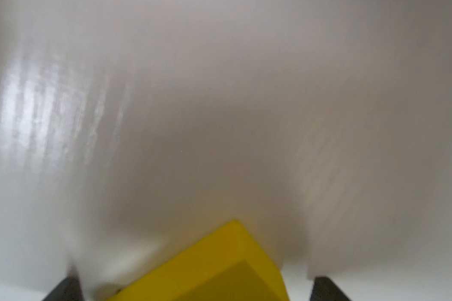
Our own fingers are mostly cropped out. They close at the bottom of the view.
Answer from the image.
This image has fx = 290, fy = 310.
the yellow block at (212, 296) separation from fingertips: 1.7 centimetres
